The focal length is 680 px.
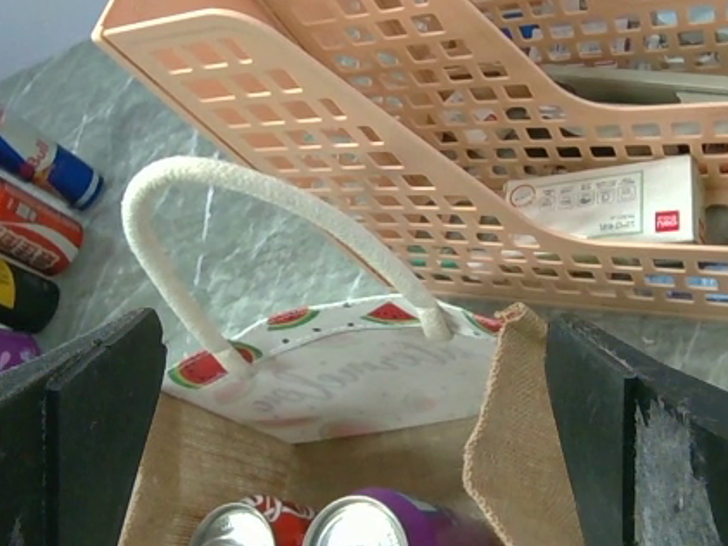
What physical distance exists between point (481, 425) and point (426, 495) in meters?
0.170

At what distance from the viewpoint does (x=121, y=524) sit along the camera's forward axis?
0.124 meters

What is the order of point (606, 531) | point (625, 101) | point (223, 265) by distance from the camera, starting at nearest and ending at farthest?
point (606, 531) < point (625, 101) < point (223, 265)

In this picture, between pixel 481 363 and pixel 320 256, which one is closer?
pixel 481 363

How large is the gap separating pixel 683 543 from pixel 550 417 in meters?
0.198

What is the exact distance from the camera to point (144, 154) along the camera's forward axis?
0.714 m

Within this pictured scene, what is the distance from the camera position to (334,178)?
1.135 feet

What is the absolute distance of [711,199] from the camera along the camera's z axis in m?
0.396

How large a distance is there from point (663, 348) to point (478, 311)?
0.117 m

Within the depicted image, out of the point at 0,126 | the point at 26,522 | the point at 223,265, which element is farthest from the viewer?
the point at 0,126

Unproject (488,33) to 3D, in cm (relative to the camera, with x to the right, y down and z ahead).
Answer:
(6.1, -11.7, 32.6)

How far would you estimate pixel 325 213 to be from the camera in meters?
0.254

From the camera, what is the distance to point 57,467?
0.097m

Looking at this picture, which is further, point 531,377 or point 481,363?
point 481,363

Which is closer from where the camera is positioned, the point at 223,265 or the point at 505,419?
the point at 505,419

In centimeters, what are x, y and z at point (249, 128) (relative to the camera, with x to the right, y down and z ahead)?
(-5.4, -6.8, 31.8)

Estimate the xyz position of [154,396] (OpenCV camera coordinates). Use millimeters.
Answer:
(-43, 25, 142)

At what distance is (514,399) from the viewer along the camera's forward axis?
0.882 feet

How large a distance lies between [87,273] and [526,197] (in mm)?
456

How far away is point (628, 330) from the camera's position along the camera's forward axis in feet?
1.297

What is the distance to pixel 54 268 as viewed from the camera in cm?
67.6

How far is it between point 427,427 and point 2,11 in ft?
2.598

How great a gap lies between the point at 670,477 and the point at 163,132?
2.280 ft
